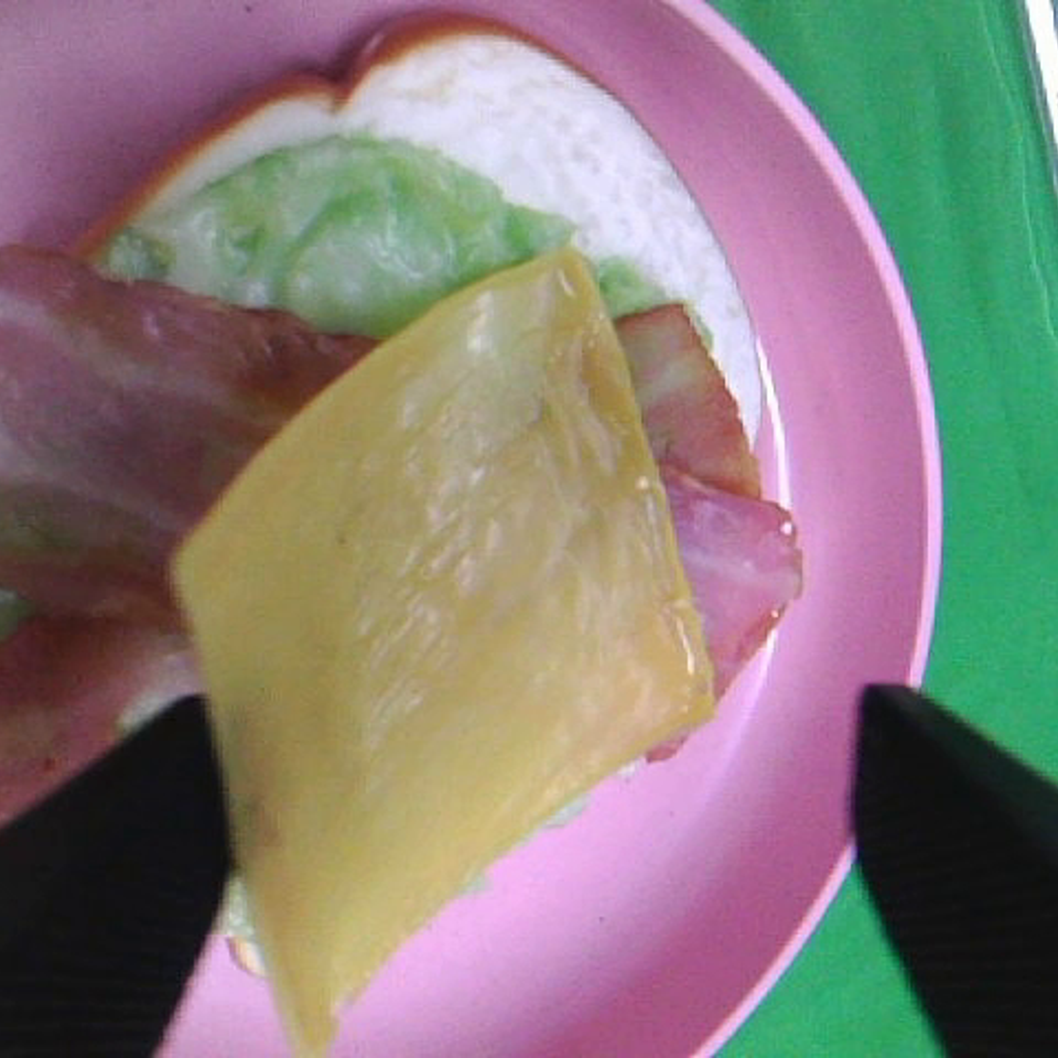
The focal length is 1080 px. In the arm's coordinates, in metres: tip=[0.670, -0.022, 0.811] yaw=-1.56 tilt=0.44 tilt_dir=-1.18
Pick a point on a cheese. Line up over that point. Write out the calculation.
Cheese: pixel (450, 640)
Going straight down, the gripper lands at: (455, 679)
Gap right in the picture: about -0.001 m
Gap up in the picture: about 0.006 m
Picture right, in the arm's axes = (cos(yaw), sin(yaw)) = (cos(-1.56), sin(-1.56)) = (0.011, -1.000)
Picture up, in the arm's axes = (-sin(yaw), cos(yaw)) = (1.000, 0.011)
Move = gap right * picture right + gap up * picture up = -0.001 * (0.011, -1.000) + 0.006 * (1.000, 0.011) = (0.006, 0.001) m
Target = tip + move = (0.670, -0.022) + (0.006, 0.001) = (0.676, -0.021) m
Distance to move = sqrt(0.006^2 + 0.001^2) = 0.006 m
Already lined up (within 0.02 m)? 0.006 < 0.02, so yes
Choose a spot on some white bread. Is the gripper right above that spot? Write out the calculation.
White bread: pixel (536, 135)
Going straight down, the gripper lands at: (455, 679)
Gap right in the picture: about 0.022 m
Gap up in the picture: about 0.073 m
Picture right, in the arm's axes = (cos(yaw), sin(yaw)) = (cos(-1.56), sin(-1.56)) = (0.011, -1.000)
Picture up, in the arm's axes = (-sin(yaw), cos(yaw)) = (1.000, 0.011)
Move = gap right * picture right + gap up * picture up = 0.022 * (0.011, -1.000) + 0.073 * (1.000, 0.011) = (0.073, -0.021) m
Target = tip + move = (0.670, -0.022) + (0.073, -0.021) = (0.743, -0.043) m
Distance to move = sqrt(0.073^2 + (-0.021)^2) = 0.076 m
Lined up (within 0.02 m)? 0.076 >= 0.02, so no
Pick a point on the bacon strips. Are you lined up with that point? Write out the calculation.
Bacon strips: pixel (84, 430)
Going straight down, the gripper lands at: (455, 679)
Gap right in the picture: about -0.043 m
Gap up in the picture: about 0.033 m
Picture right, in the arm's axes = (cos(yaw), sin(yaw)) = (cos(-1.56), sin(-1.56)) = (0.011, -1.000)
Picture up, in the arm's axes = (-sin(yaw), cos(yaw)) = (1.000, 0.011)
Move = gap right * picture right + gap up * picture up = -0.043 * (0.011, -1.000) + 0.033 * (1.000, 0.011) = (0.033, 0.043) m
Target = tip + move = (0.670, -0.022) + (0.033, 0.043) = (0.703, 0.021) m
Distance to move = sqrt(0.033^2 + 0.043^2) = 0.054 m
Lined up (within 0.02 m)? 0.054 >= 0.02, so no
